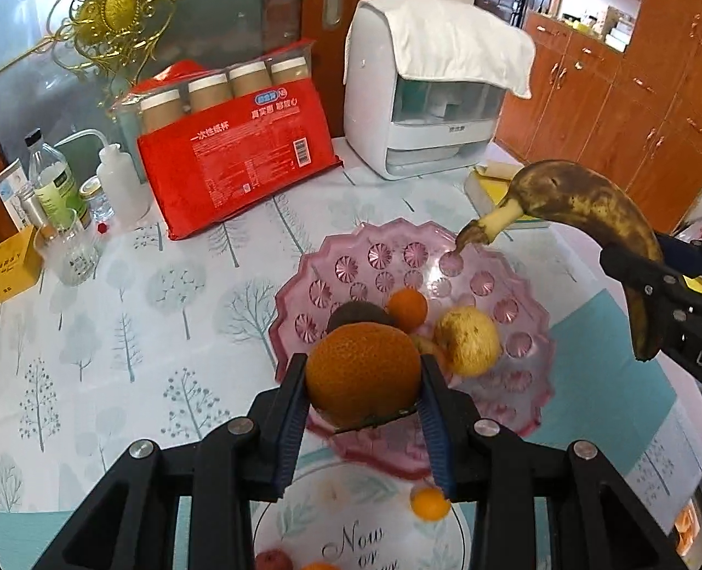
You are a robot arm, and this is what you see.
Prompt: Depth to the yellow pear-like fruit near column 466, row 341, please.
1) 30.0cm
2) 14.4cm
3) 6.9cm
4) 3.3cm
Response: 1

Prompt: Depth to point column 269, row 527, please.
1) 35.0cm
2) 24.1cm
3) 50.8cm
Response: 2

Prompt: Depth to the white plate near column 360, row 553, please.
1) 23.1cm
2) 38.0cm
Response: 1

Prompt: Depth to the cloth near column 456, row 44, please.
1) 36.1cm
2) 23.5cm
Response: 1

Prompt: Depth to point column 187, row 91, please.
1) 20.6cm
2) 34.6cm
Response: 2

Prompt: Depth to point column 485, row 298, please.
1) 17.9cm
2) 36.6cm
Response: 2

